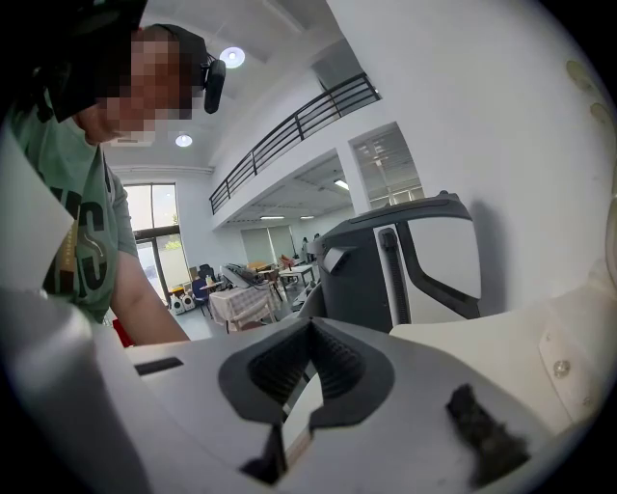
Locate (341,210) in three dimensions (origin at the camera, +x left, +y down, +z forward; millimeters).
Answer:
(-1110, -1386, 5260)

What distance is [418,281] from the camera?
0.399m

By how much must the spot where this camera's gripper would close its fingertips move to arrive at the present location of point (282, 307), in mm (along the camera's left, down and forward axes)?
(518, 1022, 2389)

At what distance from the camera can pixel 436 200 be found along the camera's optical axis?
1.256 feet

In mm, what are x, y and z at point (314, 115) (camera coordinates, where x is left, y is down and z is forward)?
(-54, -2567, 2233)

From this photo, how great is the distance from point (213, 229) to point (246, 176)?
7.752 feet

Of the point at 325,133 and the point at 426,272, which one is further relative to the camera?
the point at 325,133

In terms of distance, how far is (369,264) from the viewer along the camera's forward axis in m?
0.485

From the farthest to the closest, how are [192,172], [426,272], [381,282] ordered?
[192,172] > [381,282] > [426,272]

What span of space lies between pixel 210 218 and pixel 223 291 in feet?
13.161

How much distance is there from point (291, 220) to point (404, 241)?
217.77 inches

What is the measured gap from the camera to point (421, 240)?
385mm

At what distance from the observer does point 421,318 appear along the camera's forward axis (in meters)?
0.396

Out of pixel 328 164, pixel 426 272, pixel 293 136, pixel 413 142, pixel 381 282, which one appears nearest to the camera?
pixel 426 272

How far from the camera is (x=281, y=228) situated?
5856 millimetres

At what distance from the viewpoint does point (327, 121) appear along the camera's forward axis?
7.052 ft

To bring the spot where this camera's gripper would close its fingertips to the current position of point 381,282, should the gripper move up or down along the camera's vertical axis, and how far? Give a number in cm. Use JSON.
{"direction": "down", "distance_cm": 6.6}

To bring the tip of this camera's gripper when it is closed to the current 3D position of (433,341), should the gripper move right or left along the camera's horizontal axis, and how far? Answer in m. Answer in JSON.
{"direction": "right", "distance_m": 0.267}

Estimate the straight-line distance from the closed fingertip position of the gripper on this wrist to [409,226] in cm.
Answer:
44.2

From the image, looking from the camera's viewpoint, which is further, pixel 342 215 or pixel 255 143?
pixel 342 215

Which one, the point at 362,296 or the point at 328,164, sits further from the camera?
the point at 328,164

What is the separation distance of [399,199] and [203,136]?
24.143 ft

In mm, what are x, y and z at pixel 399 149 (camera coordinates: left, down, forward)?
(-1780, -2012, 2353)

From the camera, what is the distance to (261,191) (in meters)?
3.034

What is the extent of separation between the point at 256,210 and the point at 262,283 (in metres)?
3.577

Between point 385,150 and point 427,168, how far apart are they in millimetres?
1524

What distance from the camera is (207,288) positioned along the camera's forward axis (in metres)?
2.454
